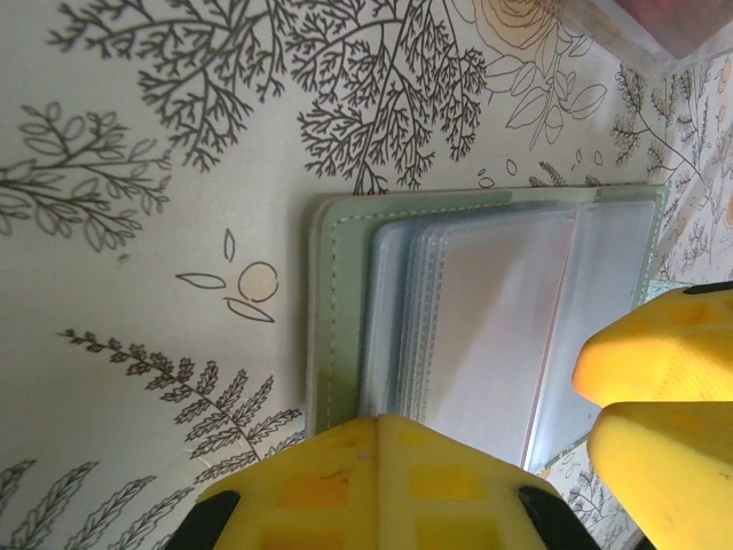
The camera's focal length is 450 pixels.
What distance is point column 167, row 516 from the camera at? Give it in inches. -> 3.0
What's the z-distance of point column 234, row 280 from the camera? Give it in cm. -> 7.3
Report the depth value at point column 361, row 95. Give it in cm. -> 7.9
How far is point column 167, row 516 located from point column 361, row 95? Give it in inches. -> 3.2
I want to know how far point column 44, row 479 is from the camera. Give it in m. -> 0.062
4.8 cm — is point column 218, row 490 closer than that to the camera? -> No.
